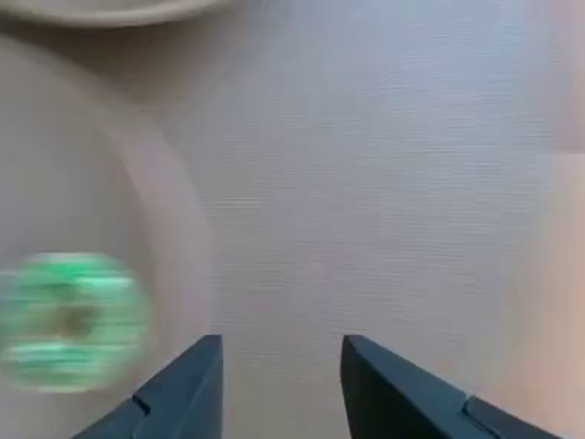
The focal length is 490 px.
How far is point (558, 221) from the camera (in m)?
0.209
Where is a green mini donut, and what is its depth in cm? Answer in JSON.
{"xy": [70, 303], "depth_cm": 19.5}
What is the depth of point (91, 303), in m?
0.195
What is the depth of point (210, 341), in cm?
9.9
